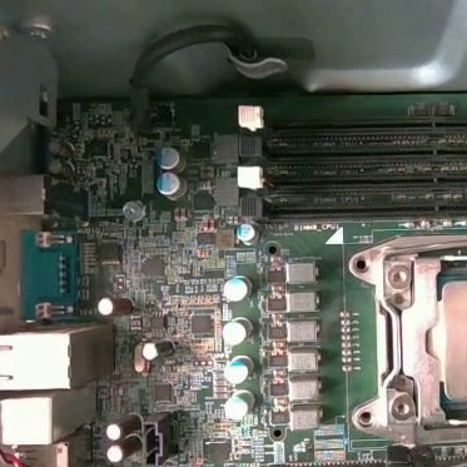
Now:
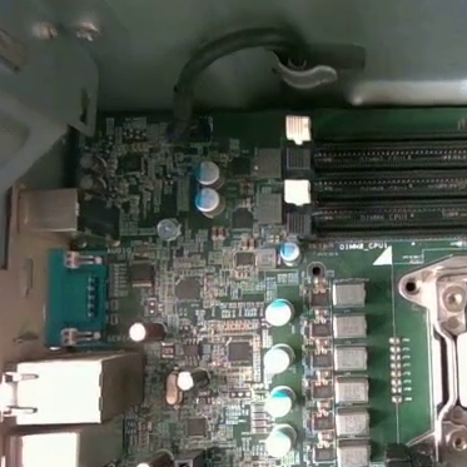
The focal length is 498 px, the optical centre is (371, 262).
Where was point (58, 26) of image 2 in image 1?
[12, 27]
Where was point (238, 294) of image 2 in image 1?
[200, 272]
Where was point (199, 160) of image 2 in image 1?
[161, 146]
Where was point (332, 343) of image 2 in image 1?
[286, 317]
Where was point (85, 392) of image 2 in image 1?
[55, 362]
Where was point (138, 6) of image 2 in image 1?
[87, 7]
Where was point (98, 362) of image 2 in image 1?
[66, 335]
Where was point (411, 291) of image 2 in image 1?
[361, 269]
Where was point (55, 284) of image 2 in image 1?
[28, 263]
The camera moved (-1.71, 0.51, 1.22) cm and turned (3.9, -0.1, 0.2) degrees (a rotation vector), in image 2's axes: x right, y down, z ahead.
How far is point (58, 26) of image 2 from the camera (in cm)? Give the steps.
Same point in image 1: (12, 27)
Lens distortion: too large to triangulate
Depth by eye: about 11.6 cm
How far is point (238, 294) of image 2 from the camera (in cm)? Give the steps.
Same point in image 1: (200, 272)
Lens distortion: small
Corrected for the turn = (200, 272) rotated by (-3.9, 0.1, -0.2) degrees = (200, 307)
Shift in x = 200 - 238 = -38 px
Pixels from centre = 200 - 371 = -171 px
Depth = (focal length * move right - pixels from centre * move ahead) / shift = (498 * (-1.71) - (-171) * 1.22) / (-38) = (-851.58 - (-208.62)) / (-38) = -642.96 / (-38) = 16.9 cm
